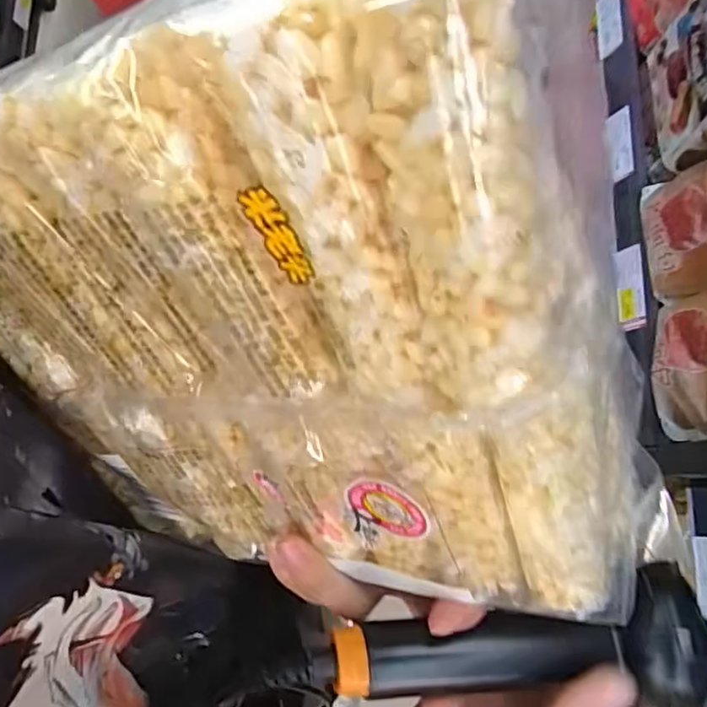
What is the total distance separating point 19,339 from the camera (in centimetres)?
22.8

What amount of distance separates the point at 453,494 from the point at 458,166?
113mm

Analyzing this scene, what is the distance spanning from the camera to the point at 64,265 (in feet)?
0.61

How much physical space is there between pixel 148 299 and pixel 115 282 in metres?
0.01

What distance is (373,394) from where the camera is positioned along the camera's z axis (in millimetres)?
173

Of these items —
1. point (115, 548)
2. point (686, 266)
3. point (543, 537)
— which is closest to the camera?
point (543, 537)

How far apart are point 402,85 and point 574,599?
17.5 centimetres

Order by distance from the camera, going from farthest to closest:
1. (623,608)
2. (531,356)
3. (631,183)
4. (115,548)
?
(631,183) → (115,548) → (623,608) → (531,356)

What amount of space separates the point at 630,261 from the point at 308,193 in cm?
71.7

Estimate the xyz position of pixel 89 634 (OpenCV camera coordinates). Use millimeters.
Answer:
(-109, 116, 258)

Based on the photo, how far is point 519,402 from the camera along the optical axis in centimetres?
15.2

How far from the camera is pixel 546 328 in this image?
0.14 m

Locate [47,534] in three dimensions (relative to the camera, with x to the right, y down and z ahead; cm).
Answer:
(-10.5, 6.2, 21.4)

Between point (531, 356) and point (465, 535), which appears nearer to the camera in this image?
point (531, 356)

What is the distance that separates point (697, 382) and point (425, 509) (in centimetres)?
53.5

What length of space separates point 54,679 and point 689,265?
664 millimetres

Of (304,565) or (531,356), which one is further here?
(304,565)

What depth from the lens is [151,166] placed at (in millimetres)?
147

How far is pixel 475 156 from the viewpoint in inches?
4.54

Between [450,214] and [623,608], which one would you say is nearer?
[450,214]

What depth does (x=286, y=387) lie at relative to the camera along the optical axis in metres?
0.18

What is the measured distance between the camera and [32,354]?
0.23m

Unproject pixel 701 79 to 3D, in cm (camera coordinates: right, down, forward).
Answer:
(35.4, -27.9, 64.8)
